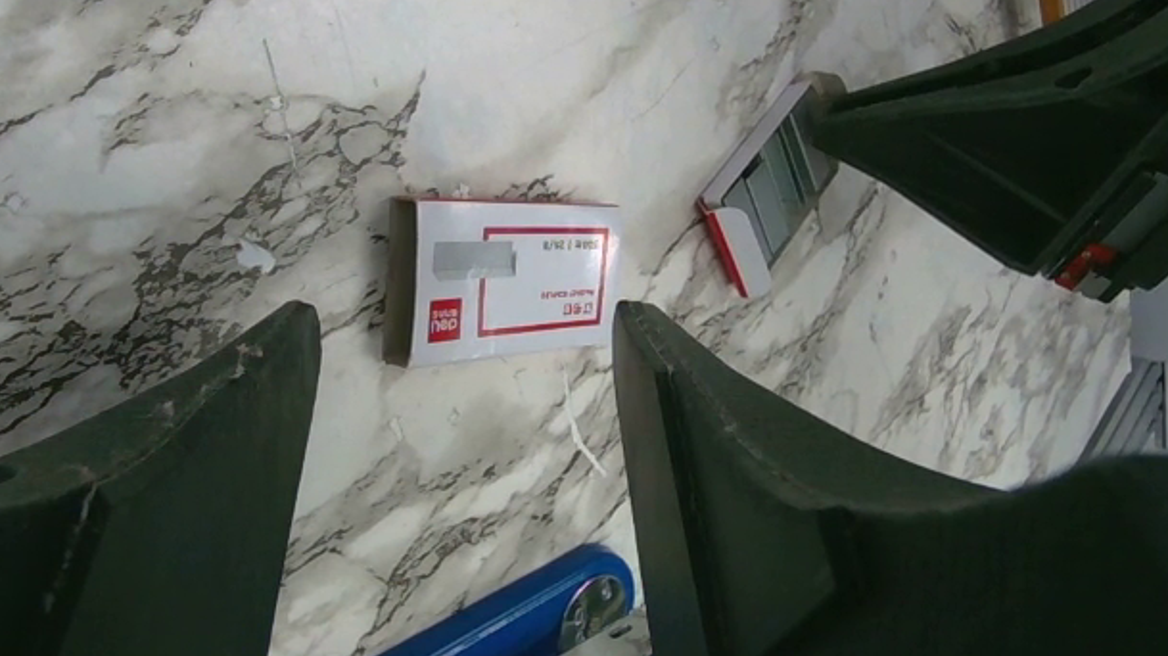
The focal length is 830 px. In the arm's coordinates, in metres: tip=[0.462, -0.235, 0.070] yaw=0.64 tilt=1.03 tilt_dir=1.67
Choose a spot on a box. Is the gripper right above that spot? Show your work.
Box: pixel (499, 263)
Spot straight below the gripper: (333, 292)
Offset right in the picture ≈ 0.040 m
Offset up in the picture ≈ 0.004 m
Picture right, in the arm's axes = (cos(yaw), sin(yaw)) = (cos(0.64), sin(0.64)) = (0.802, 0.597)
Picture up, in the arm's axes = (-sin(yaw), cos(yaw)) = (-0.597, 0.802)
Move = offset right × picture right + offset up × picture up = 0.040 × (0.802, 0.597) + 0.004 × (-0.597, 0.802) = (0.030, 0.027) m
Target = tip + move = (0.462, -0.235) + (0.030, 0.027) = (0.492, -0.208) m
Distance to move = √(0.030² + 0.027²) = 0.040 m
Lined up (within 0.02 m)? 0.040 ≥ 0.02, so no
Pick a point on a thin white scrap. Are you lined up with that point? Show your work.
Thin white scrap: pixel (578, 440)
Spot straight below the gripper: (333, 292)
Offset right in the picture ≈ 0.081 m
Offset up in the picture ≈ -0.052 m
Picture right, in the arm's axes = (cos(yaw), sin(yaw)) = (cos(0.64), sin(0.64)) = (0.802, 0.597)
Picture up, in the arm's axes = (-sin(yaw), cos(yaw)) = (-0.597, 0.802)
Move = offset right × picture right + offset up × picture up = 0.081 × (0.802, 0.597) + (-0.052) × (-0.597, 0.802) = (0.096, 0.007) m
Target = tip + move = (0.462, -0.235) + (0.096, 0.007) = (0.558, -0.228) m
Distance to move = √(0.096² + 0.007²) = 0.096 m
Lined up (within 0.02 m)? 0.096 ≥ 0.02, so no
